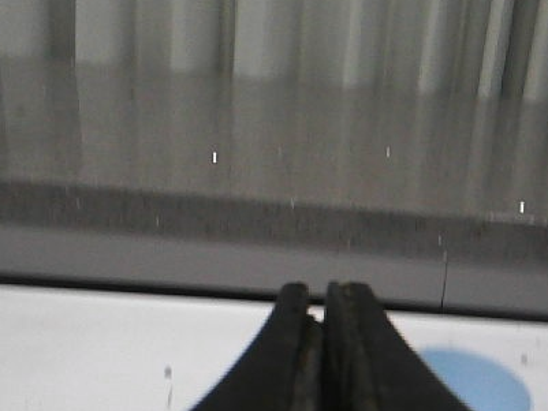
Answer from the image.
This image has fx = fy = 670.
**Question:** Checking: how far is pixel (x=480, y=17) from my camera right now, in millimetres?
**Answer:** 1095

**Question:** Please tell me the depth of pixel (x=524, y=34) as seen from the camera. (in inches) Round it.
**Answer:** 43

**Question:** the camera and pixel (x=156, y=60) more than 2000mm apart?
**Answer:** no

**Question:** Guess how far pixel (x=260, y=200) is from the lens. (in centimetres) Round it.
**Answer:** 58

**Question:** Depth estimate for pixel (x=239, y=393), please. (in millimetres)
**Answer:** 84

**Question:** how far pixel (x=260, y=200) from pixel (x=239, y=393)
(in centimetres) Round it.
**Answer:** 50

